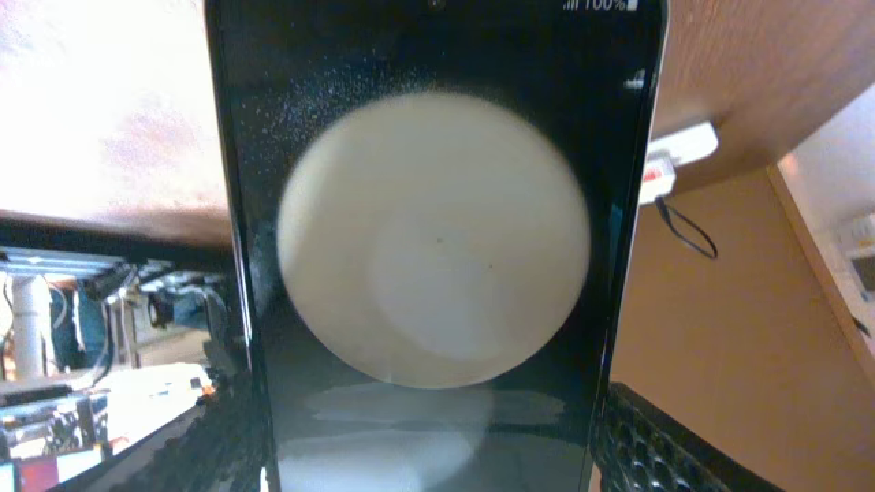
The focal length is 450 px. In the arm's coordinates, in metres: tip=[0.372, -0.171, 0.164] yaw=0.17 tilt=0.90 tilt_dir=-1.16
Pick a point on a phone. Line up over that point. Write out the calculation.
Phone: pixel (557, 59)
Spot straight below the gripper: (433, 403)
Error right in the image: about 0.034 m
Error up in the image: about 0.041 m
Image right, in the arm's axes = (cos(yaw), sin(yaw)) = (cos(0.17), sin(0.17)) = (0.986, 0.169)
Image up, in the arm's axes = (-sin(yaw), cos(yaw)) = (-0.169, 0.986)
Move = error right * image right + error up * image up = 0.034 * (0.986, 0.169) + 0.041 * (-0.169, 0.986) = (0.027, 0.046) m
Goal = tip + move = (0.372, -0.171) + (0.027, 0.046) = (0.399, -0.125) m
Length of the move = sqrt(0.027^2 + 0.046^2) = 0.053 m
Already lined up (within 0.02 m)? 0.053 >= 0.02, so no
